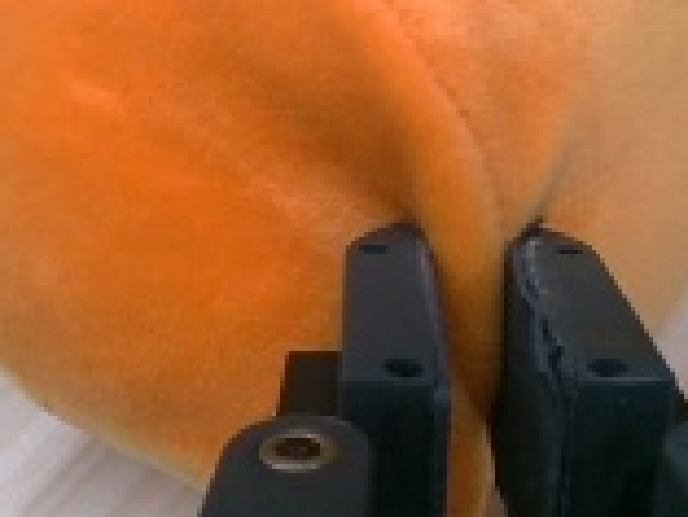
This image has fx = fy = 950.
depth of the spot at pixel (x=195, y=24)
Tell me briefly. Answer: Roughly 0.095m.
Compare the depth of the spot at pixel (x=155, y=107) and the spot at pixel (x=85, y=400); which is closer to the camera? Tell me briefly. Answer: That's the spot at pixel (x=155, y=107).
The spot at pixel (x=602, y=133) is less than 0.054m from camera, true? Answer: No.
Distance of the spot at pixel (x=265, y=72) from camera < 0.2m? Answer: Yes.
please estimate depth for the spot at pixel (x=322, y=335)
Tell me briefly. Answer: Close to 0.103m.
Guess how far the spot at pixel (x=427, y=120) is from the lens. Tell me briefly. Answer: About 0.093m from the camera.
